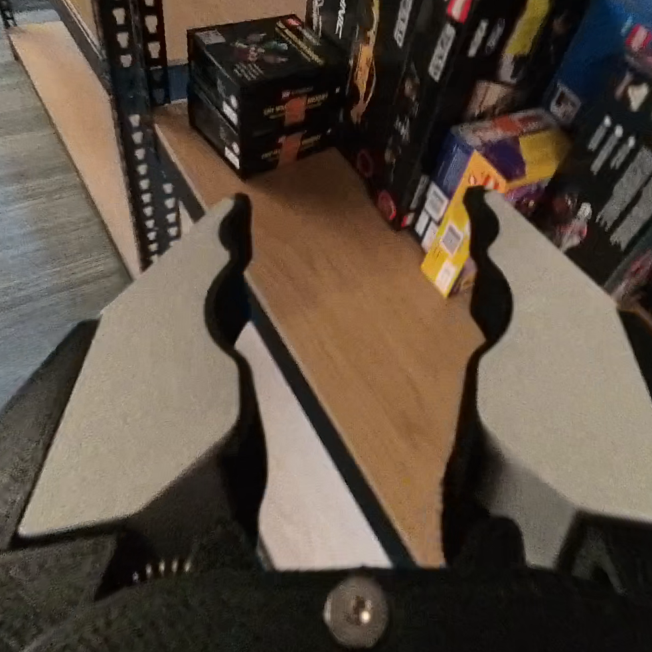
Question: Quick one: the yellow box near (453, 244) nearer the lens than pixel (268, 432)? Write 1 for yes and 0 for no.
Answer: 1

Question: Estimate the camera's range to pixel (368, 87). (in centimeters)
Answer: 52.0 cm

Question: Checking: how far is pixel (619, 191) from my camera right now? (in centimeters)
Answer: 37.4 cm

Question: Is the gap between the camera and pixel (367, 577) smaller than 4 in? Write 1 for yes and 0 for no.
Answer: 1

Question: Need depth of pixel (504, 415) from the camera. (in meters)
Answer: 0.075 m

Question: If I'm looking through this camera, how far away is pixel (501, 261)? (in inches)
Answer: 4.0 in

